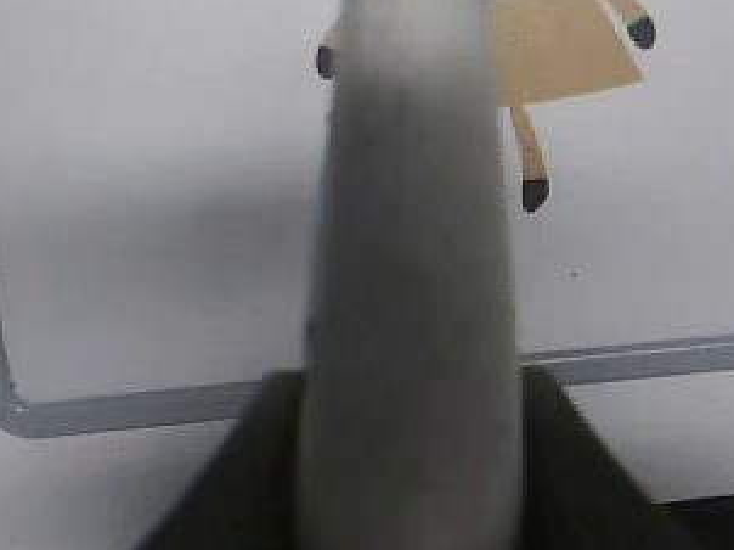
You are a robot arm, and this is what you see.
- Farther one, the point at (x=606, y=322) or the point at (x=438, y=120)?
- the point at (x=606, y=322)
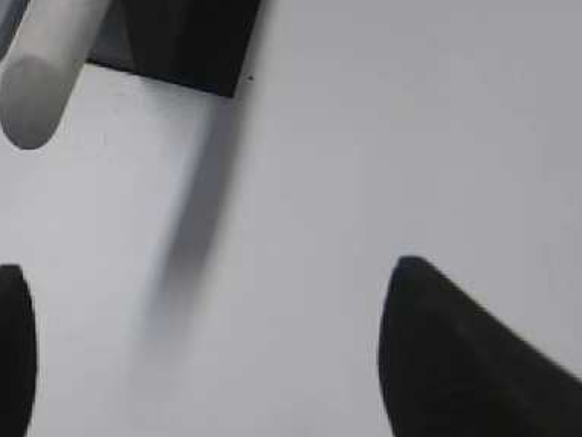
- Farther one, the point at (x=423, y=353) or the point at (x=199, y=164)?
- the point at (x=199, y=164)
